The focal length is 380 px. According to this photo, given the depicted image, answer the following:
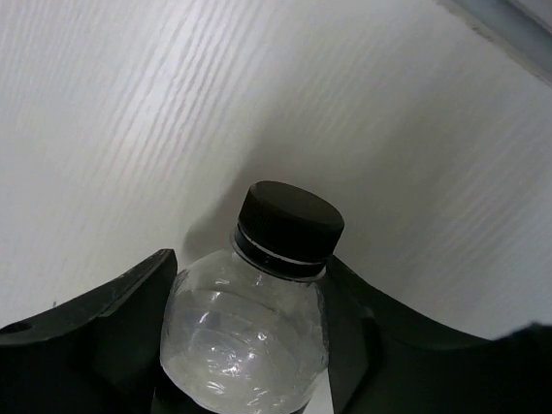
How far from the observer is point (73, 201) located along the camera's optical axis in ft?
0.518

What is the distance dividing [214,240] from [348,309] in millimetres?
79

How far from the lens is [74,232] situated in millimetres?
164

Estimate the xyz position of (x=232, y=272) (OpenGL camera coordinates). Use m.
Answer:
(-0.014, -0.021, -0.117)

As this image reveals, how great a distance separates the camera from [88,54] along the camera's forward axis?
5.31 inches

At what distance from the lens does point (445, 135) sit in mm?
134

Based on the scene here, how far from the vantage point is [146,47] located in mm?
132

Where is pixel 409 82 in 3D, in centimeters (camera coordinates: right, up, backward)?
(4.4, 4.1, -12.9)

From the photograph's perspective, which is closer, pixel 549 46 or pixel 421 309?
pixel 549 46

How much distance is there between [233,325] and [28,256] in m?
0.121

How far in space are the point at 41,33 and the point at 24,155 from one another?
4.9cm

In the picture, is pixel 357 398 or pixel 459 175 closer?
pixel 357 398

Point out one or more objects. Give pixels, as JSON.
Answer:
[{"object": "dark-capped clear bottle", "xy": [243, 333]}]

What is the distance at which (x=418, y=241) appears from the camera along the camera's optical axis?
0.490 feet

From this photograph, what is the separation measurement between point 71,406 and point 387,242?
120 mm

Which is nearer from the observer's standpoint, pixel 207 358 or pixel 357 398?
pixel 357 398

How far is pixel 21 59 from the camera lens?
138mm

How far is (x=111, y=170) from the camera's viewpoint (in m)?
0.151
